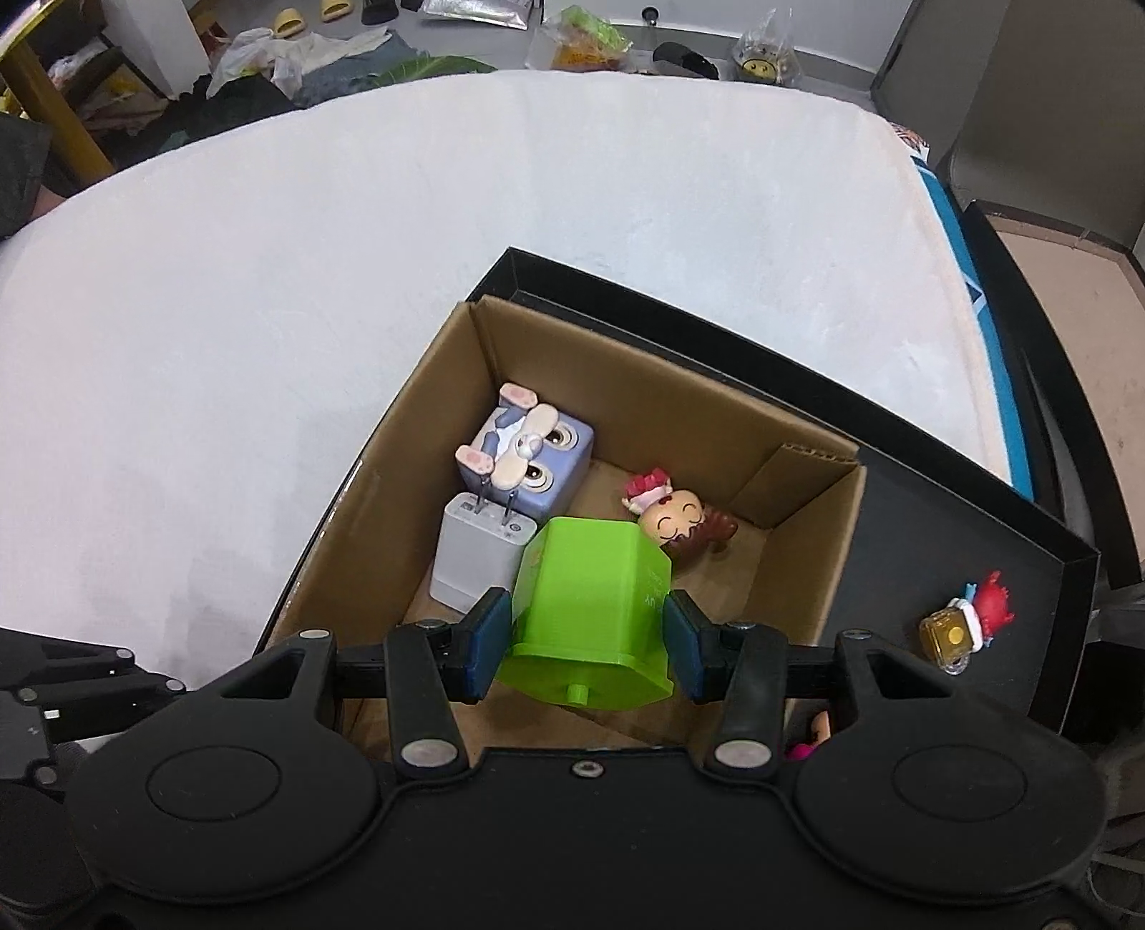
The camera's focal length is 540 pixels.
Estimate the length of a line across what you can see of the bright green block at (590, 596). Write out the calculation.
Actual size ≈ 5.3 cm
Edge pixels: (583, 709), (596, 519)
Apparent size = √((596 − 583)² + (709 − 519)²) = 190 px
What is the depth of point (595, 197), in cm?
31.9
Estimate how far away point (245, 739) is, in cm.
5.1
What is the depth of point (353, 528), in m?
0.17
